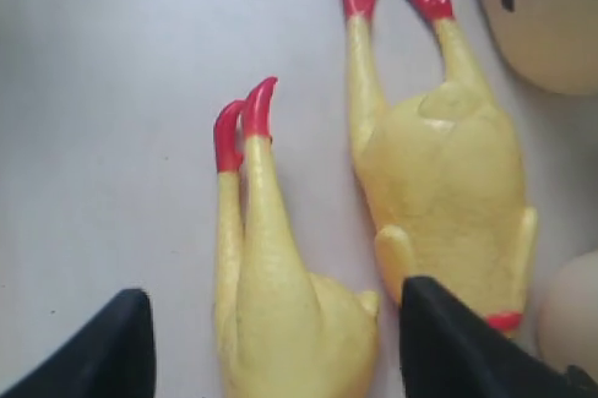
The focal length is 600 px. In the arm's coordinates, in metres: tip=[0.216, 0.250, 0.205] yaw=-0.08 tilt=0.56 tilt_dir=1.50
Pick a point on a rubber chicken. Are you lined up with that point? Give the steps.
Rubber chicken: pixel (435, 157)
Spot straight below the gripper: (270, 309)
Error right in the image ≈ 0.079 m
Error up in the image ≈ 0.071 m
Image right, in the arm's axes = (cos(yaw), sin(yaw)) = (cos(-0.08), sin(-0.08)) = (0.997, -0.080)
Image up, in the arm's axes = (-sin(yaw), cos(yaw)) = (0.080, 0.997)
Move = error right × image right + error up × image up = 0.079 × (0.997, -0.080) + 0.071 × (0.080, 0.997) = (0.084, 0.064) m
Goal = tip + move = (0.216, 0.250) + (0.084, 0.064) = (0.300, 0.314) m
Distance to move = √(0.084² + 0.064²) = 0.106 m
Lined up (within 0.02 m)? 0.106 ≥ 0.02, so no
